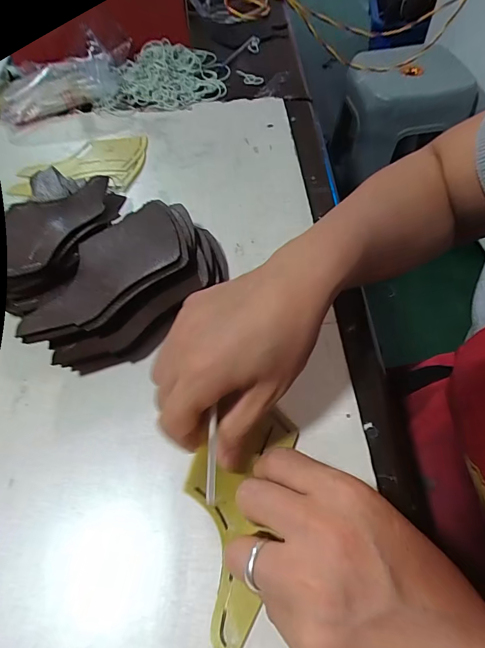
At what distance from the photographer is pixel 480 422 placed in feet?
0.69

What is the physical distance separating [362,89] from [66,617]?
1.34m

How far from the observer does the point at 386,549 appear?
163mm

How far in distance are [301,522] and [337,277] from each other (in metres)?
0.13

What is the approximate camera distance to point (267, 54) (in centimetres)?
61.7

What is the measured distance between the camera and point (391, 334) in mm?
790

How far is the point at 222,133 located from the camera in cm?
46.4

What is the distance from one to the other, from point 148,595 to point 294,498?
0.12m

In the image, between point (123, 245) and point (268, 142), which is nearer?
point (123, 245)

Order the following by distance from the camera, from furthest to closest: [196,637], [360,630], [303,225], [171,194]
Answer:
[171,194] → [303,225] → [196,637] → [360,630]

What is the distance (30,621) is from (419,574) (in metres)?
0.22

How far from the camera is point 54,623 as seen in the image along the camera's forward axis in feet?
0.71

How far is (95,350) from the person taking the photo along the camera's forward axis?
28.8 cm

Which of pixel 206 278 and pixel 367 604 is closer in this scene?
pixel 367 604

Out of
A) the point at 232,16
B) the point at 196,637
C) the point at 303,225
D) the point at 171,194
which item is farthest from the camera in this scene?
the point at 232,16

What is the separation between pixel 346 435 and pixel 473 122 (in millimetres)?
247

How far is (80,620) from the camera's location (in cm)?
21.6

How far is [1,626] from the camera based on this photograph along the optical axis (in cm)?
21.7

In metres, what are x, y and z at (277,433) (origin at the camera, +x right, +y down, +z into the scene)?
(0.024, 0.076, 0.260)

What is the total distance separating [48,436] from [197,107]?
45.5cm

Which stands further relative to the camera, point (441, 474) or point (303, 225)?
point (303, 225)

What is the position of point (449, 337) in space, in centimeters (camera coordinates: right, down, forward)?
(43.4, 2.7, 78.4)

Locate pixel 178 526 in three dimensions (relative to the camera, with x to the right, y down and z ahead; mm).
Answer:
(-41, 129, 239)
